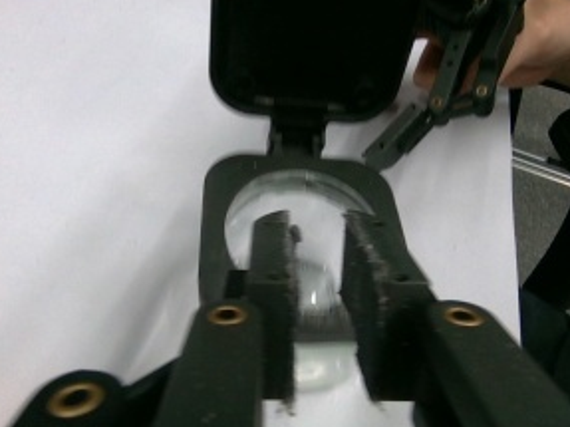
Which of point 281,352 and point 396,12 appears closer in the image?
point 281,352

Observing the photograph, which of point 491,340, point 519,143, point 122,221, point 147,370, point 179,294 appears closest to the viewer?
point 491,340

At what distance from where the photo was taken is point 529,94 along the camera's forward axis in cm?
153.2

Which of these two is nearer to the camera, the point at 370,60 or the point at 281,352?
the point at 281,352

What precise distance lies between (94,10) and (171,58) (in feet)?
0.285

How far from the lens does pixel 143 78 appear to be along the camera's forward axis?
31.5cm

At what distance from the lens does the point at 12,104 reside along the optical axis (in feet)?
0.924

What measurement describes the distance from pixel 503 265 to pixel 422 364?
217 millimetres

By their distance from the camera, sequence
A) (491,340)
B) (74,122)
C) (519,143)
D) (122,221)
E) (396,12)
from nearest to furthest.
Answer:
(491,340) → (396,12) → (122,221) → (74,122) → (519,143)

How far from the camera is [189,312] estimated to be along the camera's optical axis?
0.702ft

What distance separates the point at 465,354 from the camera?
0.203 ft

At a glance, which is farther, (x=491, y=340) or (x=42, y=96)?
(x=42, y=96)

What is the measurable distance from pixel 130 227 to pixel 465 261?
0.197 metres

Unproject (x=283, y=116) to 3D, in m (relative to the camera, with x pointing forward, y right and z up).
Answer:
(0.175, -0.001, 0.039)

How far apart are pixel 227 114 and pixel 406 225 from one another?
0.472 feet

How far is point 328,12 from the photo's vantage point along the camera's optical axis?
0.149 metres

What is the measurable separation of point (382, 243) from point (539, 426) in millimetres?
53

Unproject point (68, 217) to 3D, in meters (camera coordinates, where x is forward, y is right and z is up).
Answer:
(0.239, -0.121, -0.002)

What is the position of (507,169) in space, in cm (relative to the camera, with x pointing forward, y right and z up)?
(31.2, 16.0, 3.1)

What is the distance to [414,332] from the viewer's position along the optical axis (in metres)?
0.077

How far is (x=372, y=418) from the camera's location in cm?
19.8

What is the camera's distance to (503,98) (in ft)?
1.190
